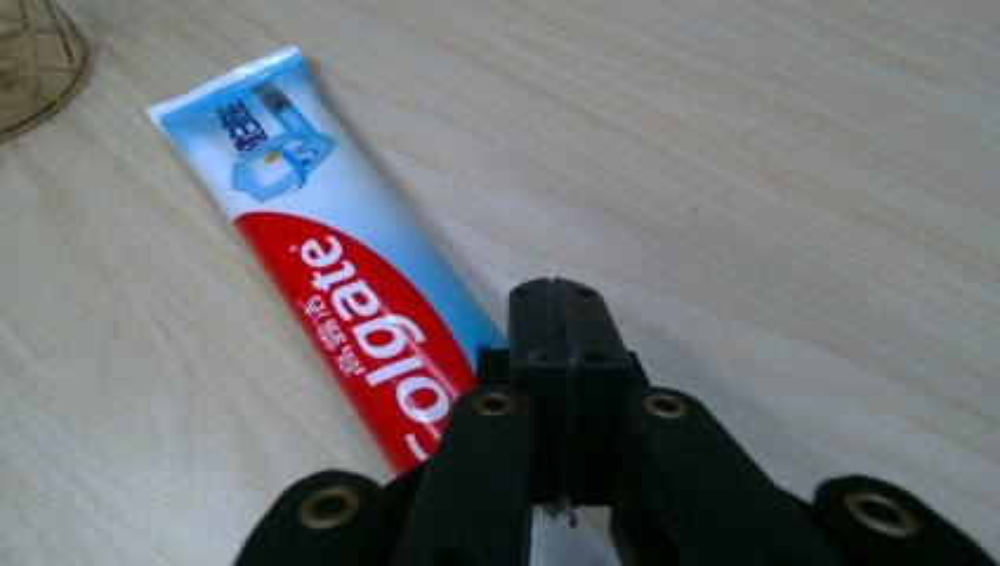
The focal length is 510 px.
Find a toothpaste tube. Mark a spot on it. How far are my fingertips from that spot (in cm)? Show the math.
Where the fingertips would meet: at (539, 312), depth ≈ 11.2 cm
Toothpaste tube: at (397, 324), depth ≈ 12.6 cm
Ahead = object depth − fingertip depth = 12.6 − 11.2 = 1.4 cm
Right of the fingertips ≈ -3.4 cm
Down from the fingertips ≈ 0.4 cm
Distance = √(ahead² + right² + down²) = √(1.4² + (-3.4)² + 0.4²) = 3.7 cm
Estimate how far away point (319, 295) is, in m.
0.134
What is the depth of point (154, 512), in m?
0.134
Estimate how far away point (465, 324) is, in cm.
11.5
